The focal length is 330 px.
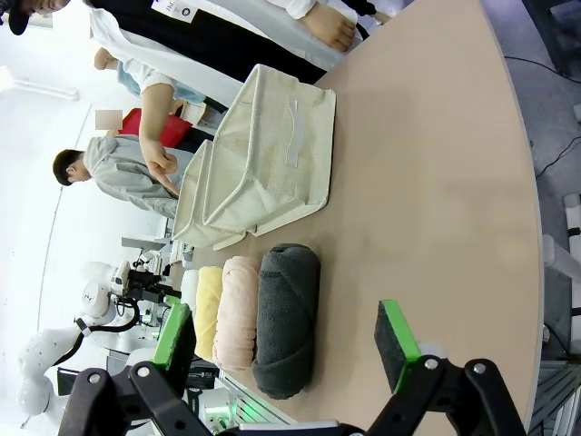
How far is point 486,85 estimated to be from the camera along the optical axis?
270 mm

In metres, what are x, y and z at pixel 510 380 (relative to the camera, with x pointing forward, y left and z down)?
(0.195, -0.171, 0.121)

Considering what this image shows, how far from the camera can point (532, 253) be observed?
0.684 ft

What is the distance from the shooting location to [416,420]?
0.070 meters

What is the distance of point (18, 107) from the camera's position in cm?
339.0

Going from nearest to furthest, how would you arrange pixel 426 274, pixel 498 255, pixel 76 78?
1. pixel 498 255
2. pixel 426 274
3. pixel 76 78

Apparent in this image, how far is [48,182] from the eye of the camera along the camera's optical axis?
3.673 meters

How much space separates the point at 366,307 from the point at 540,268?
0.206 meters

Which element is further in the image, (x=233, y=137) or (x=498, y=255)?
(x=233, y=137)

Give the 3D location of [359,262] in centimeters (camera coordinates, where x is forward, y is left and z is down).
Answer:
(39.5, -8.3, 4.7)

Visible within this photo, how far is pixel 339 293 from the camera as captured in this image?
41.7 cm

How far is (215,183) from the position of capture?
688 millimetres

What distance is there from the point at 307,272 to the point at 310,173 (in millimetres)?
152

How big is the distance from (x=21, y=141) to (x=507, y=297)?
5266 millimetres

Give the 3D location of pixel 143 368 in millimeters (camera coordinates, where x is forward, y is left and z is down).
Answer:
(90, 46, 45)

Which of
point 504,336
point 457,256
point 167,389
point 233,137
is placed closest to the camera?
point 167,389

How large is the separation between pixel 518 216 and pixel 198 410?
1.048 meters

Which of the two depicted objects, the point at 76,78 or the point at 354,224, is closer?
the point at 354,224

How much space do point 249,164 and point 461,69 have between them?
289mm

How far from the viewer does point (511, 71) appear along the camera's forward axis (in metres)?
1.049

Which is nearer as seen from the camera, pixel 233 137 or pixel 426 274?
pixel 426 274

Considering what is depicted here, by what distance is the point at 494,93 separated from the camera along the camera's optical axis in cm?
26.1

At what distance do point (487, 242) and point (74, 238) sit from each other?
4.838 m
